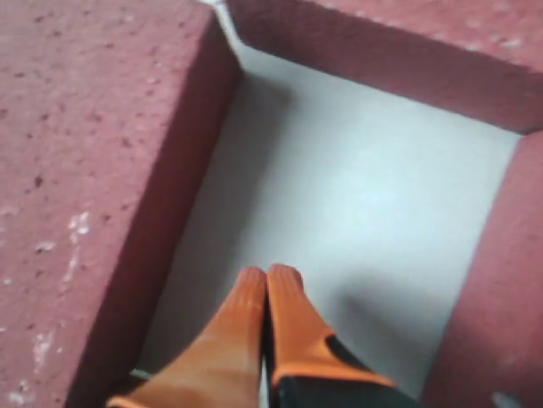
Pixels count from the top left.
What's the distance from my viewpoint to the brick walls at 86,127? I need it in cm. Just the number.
11.8
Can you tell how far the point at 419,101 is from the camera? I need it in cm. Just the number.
15.5
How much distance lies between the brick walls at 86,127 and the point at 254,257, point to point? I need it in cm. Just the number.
7.6
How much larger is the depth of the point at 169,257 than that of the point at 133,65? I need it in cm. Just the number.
4.0
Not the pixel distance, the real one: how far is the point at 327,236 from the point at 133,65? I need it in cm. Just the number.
8.9
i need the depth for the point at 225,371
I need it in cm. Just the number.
6.8
